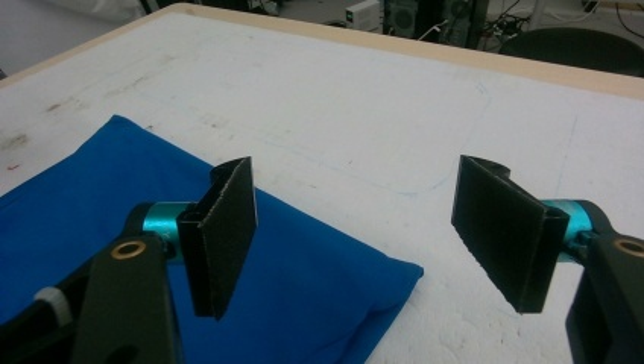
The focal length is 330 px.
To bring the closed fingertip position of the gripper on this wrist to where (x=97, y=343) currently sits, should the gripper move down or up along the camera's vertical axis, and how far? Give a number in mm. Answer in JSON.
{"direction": "down", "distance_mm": 16}

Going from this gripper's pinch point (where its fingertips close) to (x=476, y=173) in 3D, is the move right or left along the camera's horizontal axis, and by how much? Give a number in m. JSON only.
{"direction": "right", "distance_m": 0.036}

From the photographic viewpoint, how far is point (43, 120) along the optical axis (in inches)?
15.57

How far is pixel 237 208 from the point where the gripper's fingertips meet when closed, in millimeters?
38

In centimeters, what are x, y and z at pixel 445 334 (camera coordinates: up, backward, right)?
(-8.3, -17.8, 6.7)

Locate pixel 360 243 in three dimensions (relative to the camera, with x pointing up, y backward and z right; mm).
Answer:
(-40, -214, 25)

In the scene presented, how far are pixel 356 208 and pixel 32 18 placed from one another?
1.87 m

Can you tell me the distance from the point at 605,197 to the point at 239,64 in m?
0.40

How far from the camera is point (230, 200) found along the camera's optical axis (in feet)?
0.29

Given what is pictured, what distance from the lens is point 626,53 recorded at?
0.75 metres

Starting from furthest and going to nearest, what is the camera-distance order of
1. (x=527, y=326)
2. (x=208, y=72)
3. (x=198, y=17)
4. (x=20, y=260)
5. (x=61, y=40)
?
(x=61, y=40), (x=198, y=17), (x=208, y=72), (x=20, y=260), (x=527, y=326)

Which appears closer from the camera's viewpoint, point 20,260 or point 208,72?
point 20,260

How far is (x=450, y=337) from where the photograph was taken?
0.579ft

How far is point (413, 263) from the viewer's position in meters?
0.21

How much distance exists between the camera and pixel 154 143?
0.33 metres

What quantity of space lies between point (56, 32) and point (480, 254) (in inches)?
78.53

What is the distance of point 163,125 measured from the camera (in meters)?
0.36

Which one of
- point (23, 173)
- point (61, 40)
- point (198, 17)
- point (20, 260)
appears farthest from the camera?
point (61, 40)

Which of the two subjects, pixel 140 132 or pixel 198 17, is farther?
pixel 198 17

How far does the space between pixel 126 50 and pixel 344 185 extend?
46.5cm

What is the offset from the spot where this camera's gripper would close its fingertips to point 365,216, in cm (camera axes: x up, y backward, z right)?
(-1.9, -12.7, 2.3)

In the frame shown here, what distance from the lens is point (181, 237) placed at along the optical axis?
7.3 cm

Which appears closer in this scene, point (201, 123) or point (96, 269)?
point (96, 269)

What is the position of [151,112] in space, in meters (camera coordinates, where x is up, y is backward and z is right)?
(0.078, -0.376, -0.195)

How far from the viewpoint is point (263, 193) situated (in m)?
0.26

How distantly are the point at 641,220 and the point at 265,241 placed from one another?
9.62 inches

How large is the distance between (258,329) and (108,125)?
0.30 m
